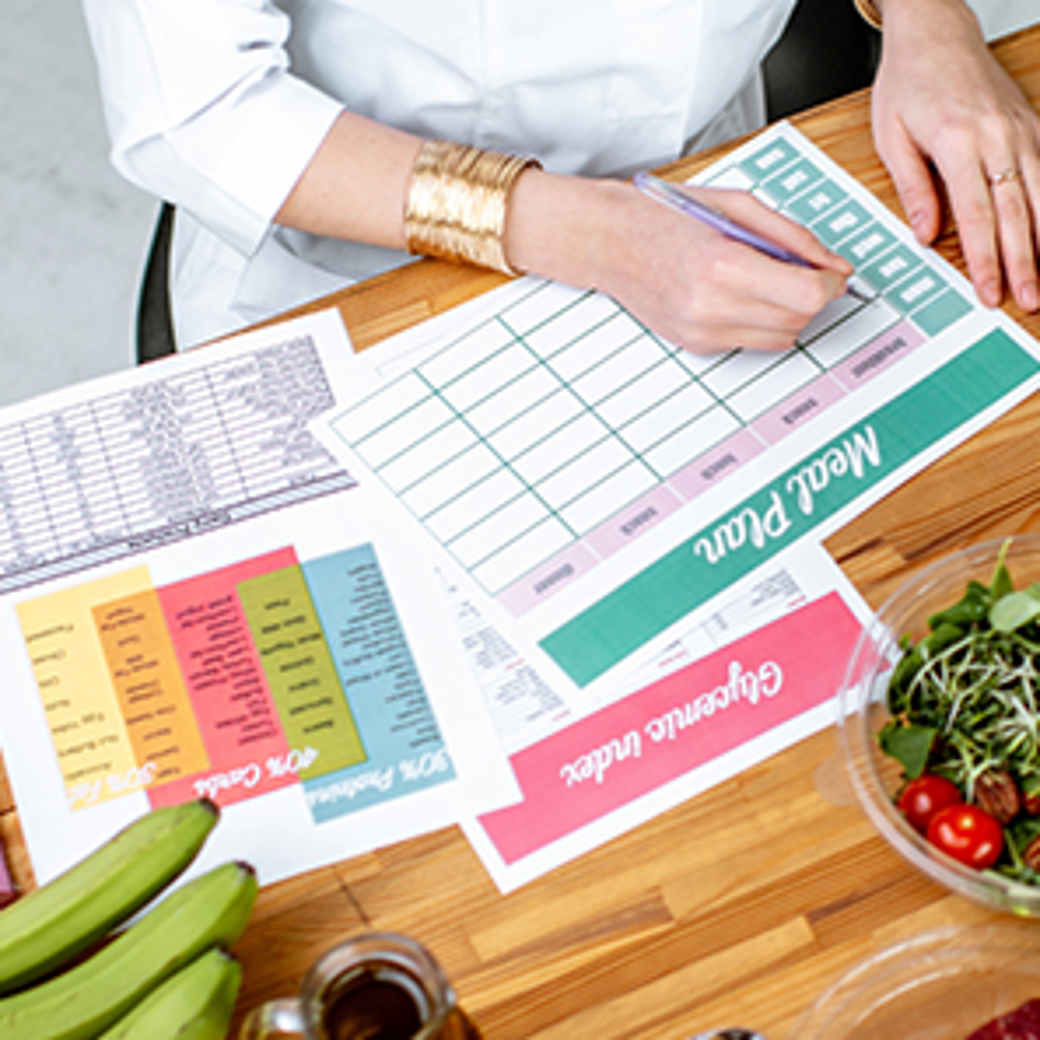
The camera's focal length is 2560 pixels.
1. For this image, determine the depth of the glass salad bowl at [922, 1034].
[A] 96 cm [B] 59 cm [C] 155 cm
[A] 96 cm
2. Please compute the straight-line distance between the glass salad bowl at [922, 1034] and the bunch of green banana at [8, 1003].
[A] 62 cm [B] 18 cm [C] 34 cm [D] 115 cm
[C] 34 cm
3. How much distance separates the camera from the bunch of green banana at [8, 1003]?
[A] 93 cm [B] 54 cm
[A] 93 cm
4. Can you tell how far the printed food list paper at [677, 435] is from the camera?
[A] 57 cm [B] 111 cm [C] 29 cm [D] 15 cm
[B] 111 cm
